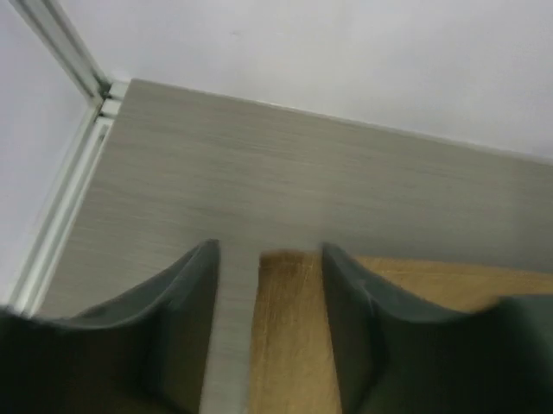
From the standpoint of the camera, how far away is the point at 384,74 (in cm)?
36.9

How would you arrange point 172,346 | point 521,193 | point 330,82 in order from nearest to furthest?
1. point 172,346
2. point 330,82
3. point 521,193

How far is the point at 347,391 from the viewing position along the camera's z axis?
0.325 ft

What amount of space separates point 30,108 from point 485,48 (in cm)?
48.3

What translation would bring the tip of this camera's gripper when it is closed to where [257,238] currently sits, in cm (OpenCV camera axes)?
(-2.1, 1.7, 25.2)

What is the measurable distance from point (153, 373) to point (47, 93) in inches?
17.92

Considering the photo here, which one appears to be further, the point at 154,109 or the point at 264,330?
the point at 154,109

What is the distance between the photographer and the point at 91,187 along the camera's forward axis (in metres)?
0.41

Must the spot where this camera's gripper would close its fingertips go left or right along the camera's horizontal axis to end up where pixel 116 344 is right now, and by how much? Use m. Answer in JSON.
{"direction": "left", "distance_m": 0.021}

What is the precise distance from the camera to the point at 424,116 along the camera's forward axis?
42.1 cm

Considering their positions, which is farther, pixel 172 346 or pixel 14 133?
pixel 14 133

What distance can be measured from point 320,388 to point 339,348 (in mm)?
280

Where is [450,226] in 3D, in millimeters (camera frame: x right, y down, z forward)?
(213, 22, 416)

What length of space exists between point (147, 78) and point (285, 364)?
40.4cm

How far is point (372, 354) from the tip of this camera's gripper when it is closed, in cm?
8.0

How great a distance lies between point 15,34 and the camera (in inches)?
13.59

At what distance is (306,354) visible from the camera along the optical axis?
361mm

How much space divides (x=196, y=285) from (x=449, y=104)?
15.46 inches

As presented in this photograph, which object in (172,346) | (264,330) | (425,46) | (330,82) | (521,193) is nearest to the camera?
(172,346)

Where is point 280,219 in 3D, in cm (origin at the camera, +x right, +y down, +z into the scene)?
(0.4, 1.3, 41.0)

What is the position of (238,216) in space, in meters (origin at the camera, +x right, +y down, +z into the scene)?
(-0.047, 0.010, 0.409)

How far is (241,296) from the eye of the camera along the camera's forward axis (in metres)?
0.38

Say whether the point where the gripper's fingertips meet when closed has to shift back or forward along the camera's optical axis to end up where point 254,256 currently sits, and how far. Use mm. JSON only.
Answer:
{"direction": "forward", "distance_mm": 245}

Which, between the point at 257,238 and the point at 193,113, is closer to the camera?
the point at 257,238

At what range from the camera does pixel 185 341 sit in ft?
0.30

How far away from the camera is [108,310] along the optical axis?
0.242 feet

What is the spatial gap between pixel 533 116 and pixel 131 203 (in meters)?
0.48
